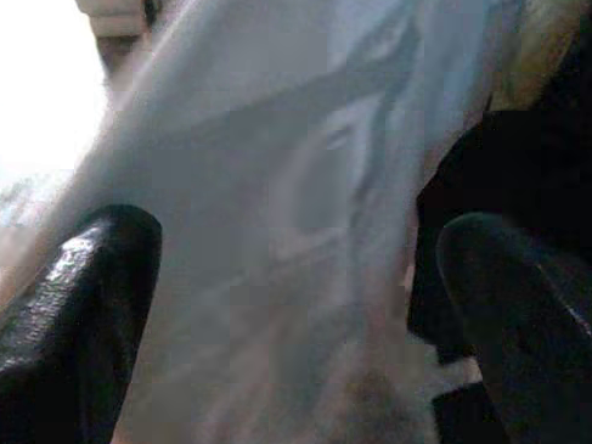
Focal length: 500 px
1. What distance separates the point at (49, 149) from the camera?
94.9 cm.
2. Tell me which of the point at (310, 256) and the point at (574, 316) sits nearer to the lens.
The point at (574, 316).
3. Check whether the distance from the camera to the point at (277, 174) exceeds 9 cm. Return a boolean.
True
